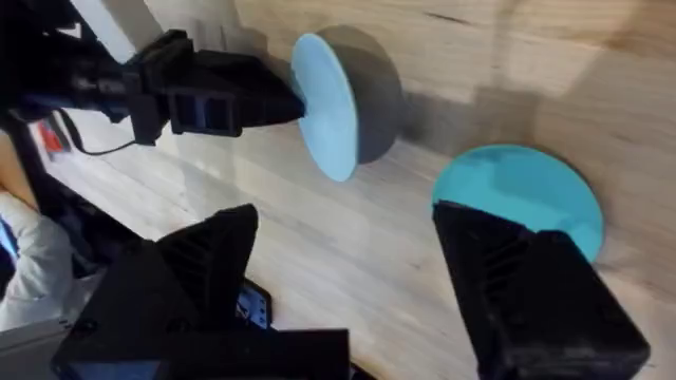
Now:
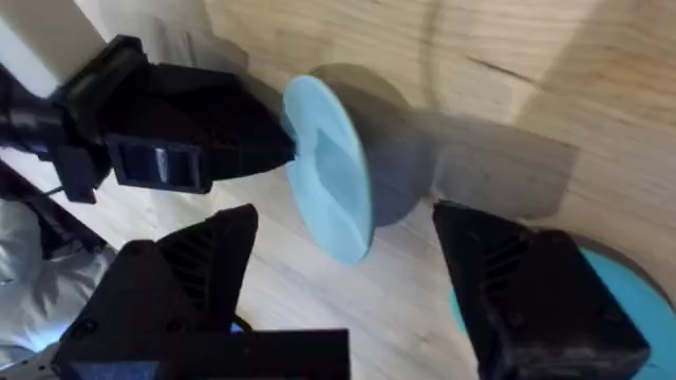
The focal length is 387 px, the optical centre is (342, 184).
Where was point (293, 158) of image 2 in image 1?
[302, 116]
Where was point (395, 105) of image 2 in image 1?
[377, 58]
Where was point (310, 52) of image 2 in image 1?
[313, 27]
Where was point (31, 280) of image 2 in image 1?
[60, 296]
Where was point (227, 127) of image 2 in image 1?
[252, 86]
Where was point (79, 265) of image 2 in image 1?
hidden
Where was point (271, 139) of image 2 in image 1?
[286, 96]
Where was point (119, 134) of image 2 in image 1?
[176, 84]
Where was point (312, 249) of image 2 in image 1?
[320, 200]
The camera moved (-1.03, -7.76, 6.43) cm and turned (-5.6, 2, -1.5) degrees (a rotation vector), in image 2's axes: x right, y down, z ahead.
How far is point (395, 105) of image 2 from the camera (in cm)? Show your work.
Same point in image 1: (377, 58)
Lens distortion: small
Without the rotation = (377, 58) rotated by (5.6, -2, 1.5) degrees = (368, 16)
Shift in y = 16 - 105 = -89 px
Pixels from centre = 16 - 184 = -168 px
Depth = (focal length · move down - pixels from centre · move ahead) / shift = (387 · (-7.76) - (-168) · 6.43) / (-89) = (-3003.12 - (-1080.24)) / (-89) = -1922.88 / (-89) = 21.6 cm
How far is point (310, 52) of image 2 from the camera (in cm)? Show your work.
Same point in image 1: (313, 27)
Lens distortion: small
Without the rotation = (313, 27) rotated by (5.6, -2, 1.5) degrees = (303, -21)
Shift in y = -21 - 52 = -73 px
Pixels from centre = -21 - 184 = -205 px
Depth = (focal length · move down - pixels from centre · move ahead) / shift = (387 · (-7.76) - (-205) · 6.43) / (-73) = (-3003.12 - (-1318.15)) / (-73) = -1684.97 / (-73) = 23.1 cm
